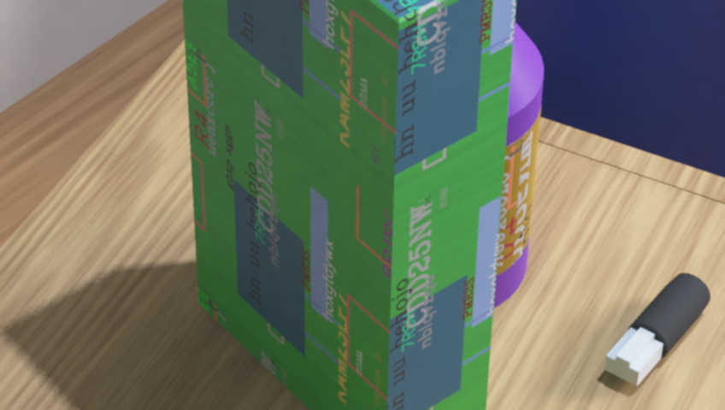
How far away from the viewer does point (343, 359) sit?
2.188 feet

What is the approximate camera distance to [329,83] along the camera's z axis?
601 millimetres

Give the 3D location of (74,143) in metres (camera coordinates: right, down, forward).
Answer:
(-0.159, -0.034, 1.273)

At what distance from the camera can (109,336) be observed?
2.374ft

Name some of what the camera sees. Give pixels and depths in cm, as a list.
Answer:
- plug [658, 328]: 71.0 cm

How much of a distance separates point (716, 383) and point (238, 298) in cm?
15.1

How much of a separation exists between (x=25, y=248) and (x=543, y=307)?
0.558ft

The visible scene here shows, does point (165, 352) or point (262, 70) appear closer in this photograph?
point (262, 70)

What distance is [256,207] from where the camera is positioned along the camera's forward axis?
66.8 centimetres

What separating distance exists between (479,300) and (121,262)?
14.4cm

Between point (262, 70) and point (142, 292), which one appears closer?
point (262, 70)

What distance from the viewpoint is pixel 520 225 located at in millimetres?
719

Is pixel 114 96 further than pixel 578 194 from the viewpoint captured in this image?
Yes

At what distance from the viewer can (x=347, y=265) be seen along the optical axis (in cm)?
63.8

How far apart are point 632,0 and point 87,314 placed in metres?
0.481

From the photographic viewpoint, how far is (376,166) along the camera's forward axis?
0.600 m

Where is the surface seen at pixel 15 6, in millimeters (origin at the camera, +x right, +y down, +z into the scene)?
(-190, -109, 1258)

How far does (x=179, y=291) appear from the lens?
738mm
